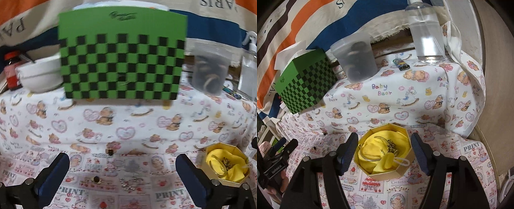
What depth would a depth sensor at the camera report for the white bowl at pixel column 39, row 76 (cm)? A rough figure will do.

About 17 centimetres.

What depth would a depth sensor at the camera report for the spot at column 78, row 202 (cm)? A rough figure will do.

About 15 centimetres.

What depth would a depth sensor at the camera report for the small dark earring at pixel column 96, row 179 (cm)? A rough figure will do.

About 19 centimetres.

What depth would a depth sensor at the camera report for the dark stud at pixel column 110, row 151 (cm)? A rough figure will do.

About 26 centimetres.

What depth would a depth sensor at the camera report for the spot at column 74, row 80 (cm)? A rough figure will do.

About 17 centimetres.

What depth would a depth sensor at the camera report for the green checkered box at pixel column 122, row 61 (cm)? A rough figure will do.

About 16 centimetres.

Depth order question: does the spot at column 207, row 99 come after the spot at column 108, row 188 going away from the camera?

Yes.

